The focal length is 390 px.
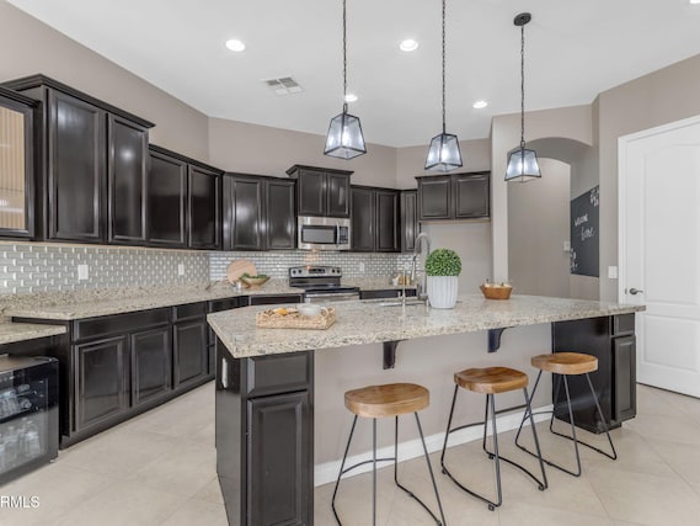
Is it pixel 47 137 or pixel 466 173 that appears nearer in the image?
pixel 47 137

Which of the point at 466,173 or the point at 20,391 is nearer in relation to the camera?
the point at 20,391

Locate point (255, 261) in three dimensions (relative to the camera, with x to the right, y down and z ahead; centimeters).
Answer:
(-126, -2, 522)

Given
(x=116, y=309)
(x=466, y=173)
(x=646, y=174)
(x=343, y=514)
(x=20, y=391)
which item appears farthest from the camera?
(x=466, y=173)

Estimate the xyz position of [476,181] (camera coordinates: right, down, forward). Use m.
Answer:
(1.75, -1.12, 5.46)

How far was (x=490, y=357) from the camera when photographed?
2.75m

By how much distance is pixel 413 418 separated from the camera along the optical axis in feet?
8.18

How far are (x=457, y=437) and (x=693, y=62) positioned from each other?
3958 millimetres

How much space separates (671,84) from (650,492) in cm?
365

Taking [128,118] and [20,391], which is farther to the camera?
[128,118]

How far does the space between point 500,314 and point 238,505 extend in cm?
157

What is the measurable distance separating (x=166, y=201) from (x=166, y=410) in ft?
6.37

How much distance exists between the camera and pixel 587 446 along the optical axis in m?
2.63

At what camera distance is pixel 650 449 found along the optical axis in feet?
8.62

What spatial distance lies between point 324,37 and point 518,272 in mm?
5052

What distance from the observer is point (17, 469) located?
2271 mm

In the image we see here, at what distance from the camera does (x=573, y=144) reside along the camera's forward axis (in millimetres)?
4848

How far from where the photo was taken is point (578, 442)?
8.83ft

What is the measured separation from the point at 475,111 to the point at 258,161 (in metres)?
2.85

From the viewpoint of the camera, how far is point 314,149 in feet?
18.6

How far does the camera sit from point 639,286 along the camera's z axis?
4035 mm

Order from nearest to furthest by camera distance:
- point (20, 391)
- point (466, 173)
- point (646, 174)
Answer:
point (20, 391) < point (646, 174) < point (466, 173)

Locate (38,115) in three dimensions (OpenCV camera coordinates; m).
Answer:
(-2.08, -0.98, 2.60)
